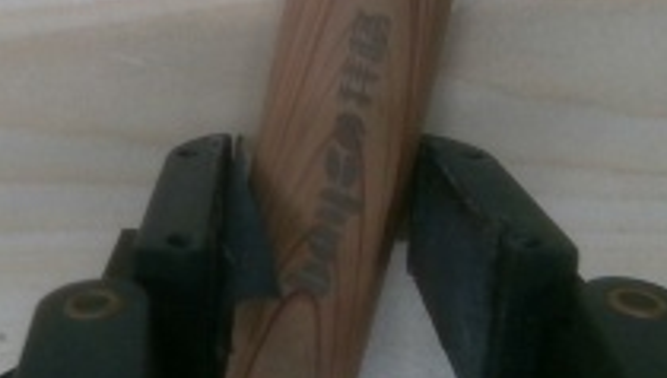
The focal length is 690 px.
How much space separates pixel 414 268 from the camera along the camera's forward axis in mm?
98

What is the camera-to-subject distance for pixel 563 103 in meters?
0.12

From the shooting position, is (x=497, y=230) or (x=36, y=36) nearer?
(x=497, y=230)

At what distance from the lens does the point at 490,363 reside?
0.252ft

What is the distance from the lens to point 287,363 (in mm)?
94

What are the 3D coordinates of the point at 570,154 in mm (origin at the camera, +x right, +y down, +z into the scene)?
(40, -6, 122)

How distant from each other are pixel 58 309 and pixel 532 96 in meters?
0.08

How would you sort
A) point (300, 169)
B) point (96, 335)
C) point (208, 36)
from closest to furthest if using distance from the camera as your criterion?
point (96, 335), point (300, 169), point (208, 36)

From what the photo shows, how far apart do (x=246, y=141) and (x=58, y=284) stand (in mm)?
45

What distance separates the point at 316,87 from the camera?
0.09 m

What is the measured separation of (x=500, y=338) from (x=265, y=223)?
0.03 m

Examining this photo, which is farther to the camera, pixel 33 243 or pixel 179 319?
pixel 33 243

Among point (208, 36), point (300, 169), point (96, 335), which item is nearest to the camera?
point (96, 335)

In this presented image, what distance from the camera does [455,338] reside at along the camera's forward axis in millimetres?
84

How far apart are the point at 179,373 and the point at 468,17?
0.07 metres

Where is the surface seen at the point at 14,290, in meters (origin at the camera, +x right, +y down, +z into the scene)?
(-0.058, 0.019, 0.122)

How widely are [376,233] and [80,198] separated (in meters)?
0.06

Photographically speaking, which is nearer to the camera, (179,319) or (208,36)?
(179,319)

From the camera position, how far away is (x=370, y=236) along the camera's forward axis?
0.302 feet

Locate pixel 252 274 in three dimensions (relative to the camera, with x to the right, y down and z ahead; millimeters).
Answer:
(-11, 11, 88)

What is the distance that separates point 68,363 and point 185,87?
0.06 metres

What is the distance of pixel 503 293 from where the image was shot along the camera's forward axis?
0.07 meters

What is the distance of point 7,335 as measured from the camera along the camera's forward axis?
125mm
